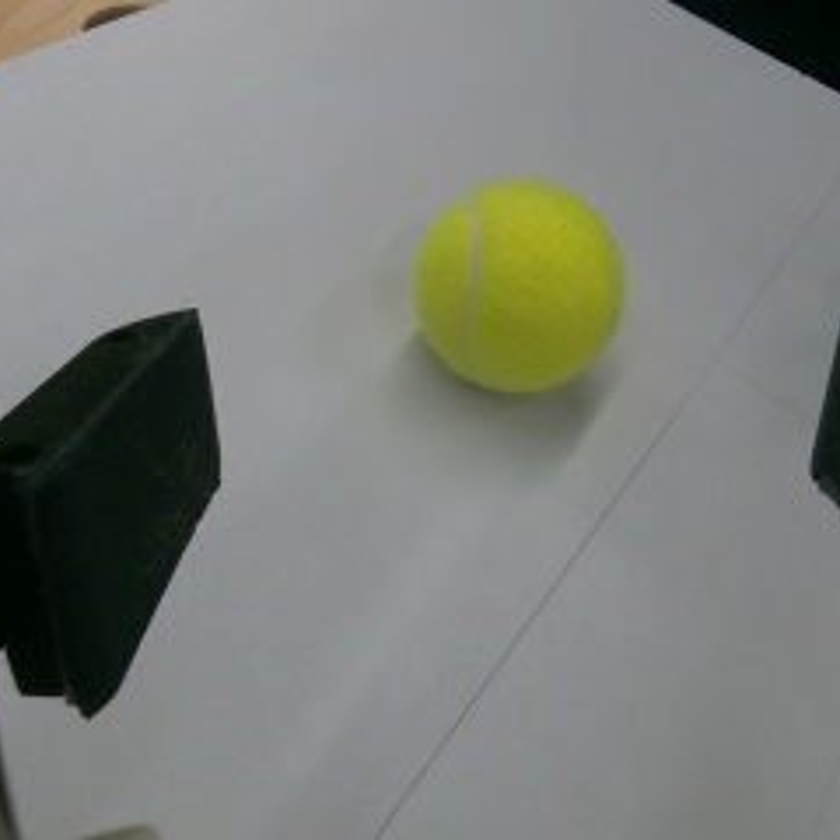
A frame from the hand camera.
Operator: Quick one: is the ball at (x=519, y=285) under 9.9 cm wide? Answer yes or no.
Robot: Yes
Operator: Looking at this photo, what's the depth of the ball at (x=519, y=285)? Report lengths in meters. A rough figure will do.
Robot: 0.22 m.
